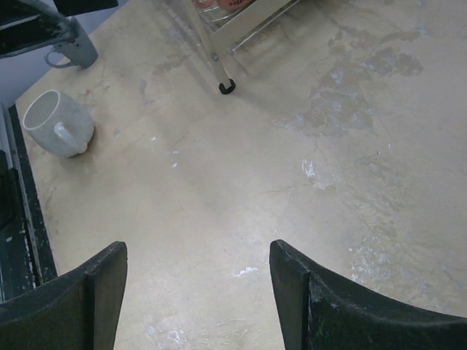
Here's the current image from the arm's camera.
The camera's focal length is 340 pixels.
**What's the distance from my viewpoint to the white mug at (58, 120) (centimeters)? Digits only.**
50.8

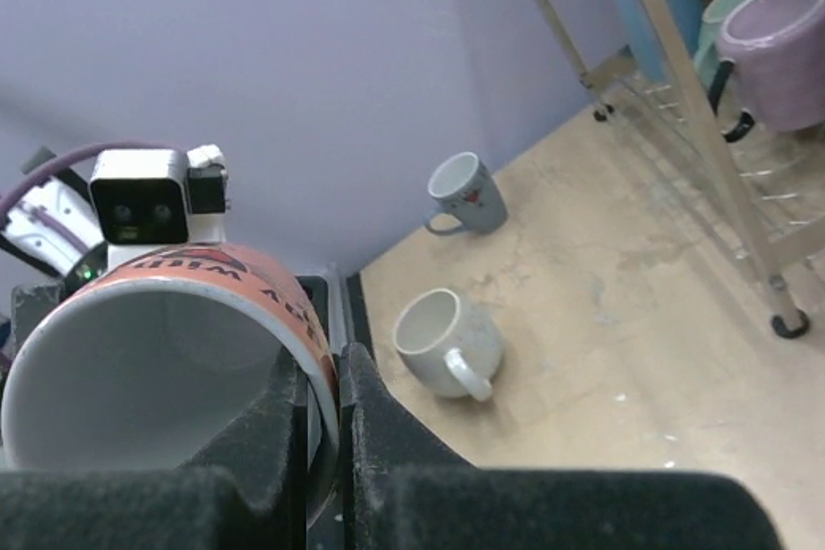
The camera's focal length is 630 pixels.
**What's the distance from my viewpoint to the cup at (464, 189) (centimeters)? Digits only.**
71.1

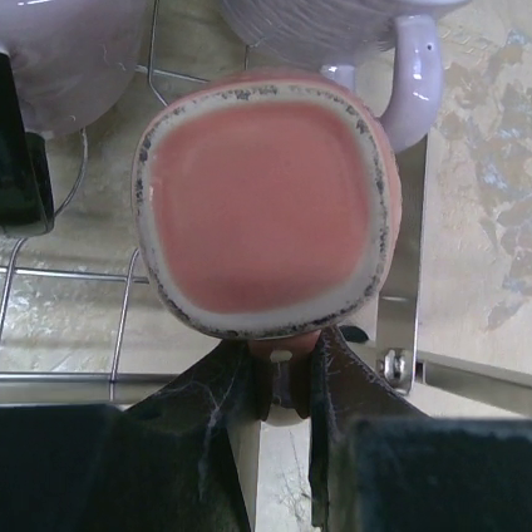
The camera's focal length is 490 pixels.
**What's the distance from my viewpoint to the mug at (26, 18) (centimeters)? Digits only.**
9.9

